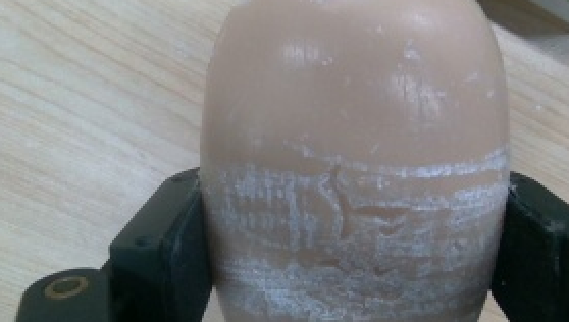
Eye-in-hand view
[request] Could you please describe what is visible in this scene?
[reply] A smooth, rounded tan object fills the middle of the view, with whitish, powdery marks and creases across its lower part. Dark gripper parts sit on either side of it. Behind them is a light surface with a wood-grain pattern.
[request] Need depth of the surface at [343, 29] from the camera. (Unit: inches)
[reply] 2.6
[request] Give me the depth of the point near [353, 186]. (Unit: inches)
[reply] 2.7
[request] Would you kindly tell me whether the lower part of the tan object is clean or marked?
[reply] Marked with whitish residue
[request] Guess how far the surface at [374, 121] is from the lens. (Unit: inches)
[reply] 2.6
